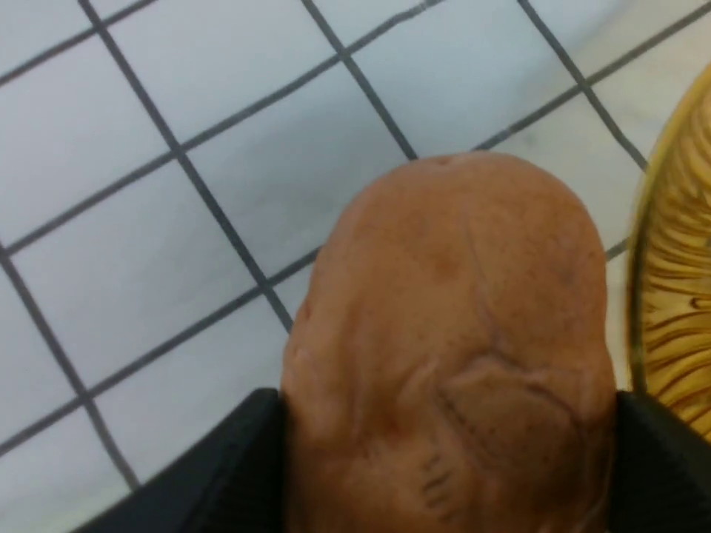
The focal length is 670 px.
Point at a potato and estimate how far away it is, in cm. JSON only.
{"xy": [455, 319], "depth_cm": 9.7}
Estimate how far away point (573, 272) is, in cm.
10.5
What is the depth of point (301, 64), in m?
0.179
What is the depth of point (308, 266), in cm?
16.9
